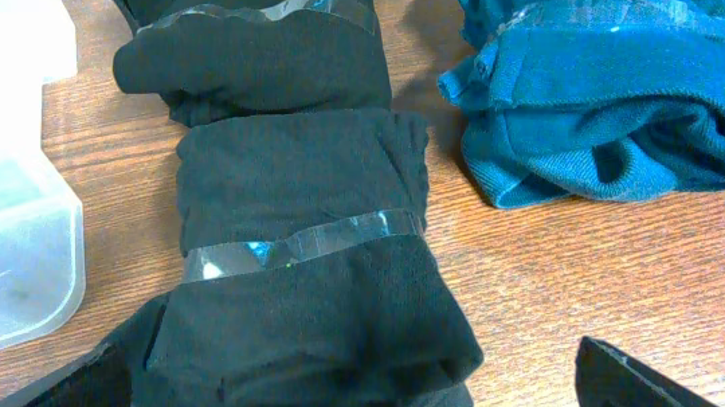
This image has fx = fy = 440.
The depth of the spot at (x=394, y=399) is 14.1 cm.
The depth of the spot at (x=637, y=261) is 20.5 cm.
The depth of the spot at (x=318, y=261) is 15.5 cm.
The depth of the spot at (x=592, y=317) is 19.1 cm.
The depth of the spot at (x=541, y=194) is 21.6 cm.
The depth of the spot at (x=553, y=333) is 18.7 cm.
